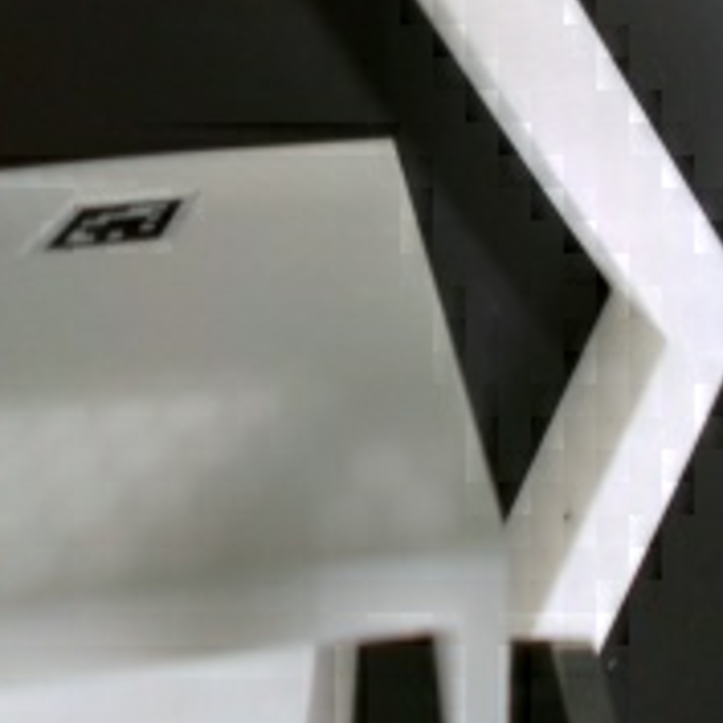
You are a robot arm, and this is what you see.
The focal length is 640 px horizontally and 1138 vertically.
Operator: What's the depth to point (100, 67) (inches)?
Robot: 6.6 inches
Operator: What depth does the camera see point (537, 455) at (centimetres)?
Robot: 20.5 centimetres
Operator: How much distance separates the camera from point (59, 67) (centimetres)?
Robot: 16.5 centimetres
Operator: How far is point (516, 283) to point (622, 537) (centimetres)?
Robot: 5.1 centimetres
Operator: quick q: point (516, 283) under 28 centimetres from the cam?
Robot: yes
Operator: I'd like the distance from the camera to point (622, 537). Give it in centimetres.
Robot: 18.0 centimetres
